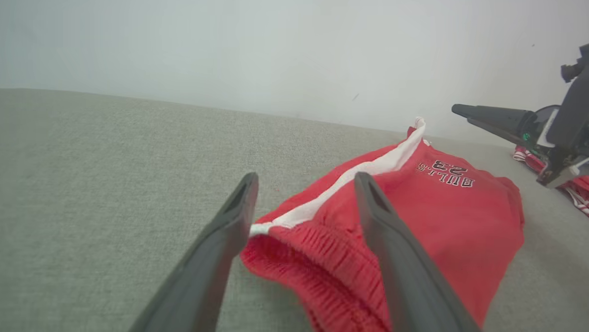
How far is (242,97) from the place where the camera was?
49.3cm

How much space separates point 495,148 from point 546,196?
0.159 m

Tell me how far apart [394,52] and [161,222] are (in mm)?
513

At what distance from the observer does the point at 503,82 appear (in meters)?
0.558

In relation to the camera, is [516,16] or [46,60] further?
[516,16]

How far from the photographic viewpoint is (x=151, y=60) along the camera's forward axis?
0.429m

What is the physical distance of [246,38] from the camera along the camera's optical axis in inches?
16.98

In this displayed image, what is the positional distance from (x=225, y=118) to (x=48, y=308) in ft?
0.763

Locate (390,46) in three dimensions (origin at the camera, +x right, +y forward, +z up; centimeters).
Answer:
(19.4, 47.5, 24.0)

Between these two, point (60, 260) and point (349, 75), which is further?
point (349, 75)

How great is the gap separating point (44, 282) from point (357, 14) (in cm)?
52.4

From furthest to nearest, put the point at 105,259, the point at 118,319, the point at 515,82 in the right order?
the point at 515,82 > the point at 105,259 > the point at 118,319

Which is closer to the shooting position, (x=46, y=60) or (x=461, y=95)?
(x=46, y=60)

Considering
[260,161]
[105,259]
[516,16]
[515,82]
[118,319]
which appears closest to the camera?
[118,319]

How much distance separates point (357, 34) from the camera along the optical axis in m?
0.453

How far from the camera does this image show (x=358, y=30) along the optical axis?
0.450 m

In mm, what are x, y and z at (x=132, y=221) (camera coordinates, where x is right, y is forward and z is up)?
(-108, 160, -37)

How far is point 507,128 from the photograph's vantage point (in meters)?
0.220

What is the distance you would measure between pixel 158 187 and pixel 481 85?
2.312ft

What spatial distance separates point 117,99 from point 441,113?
2.149 feet

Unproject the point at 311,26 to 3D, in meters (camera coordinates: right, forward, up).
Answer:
(0.032, 0.435, 0.252)

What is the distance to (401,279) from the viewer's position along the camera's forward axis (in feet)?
0.207

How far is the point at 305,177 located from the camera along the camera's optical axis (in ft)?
0.758
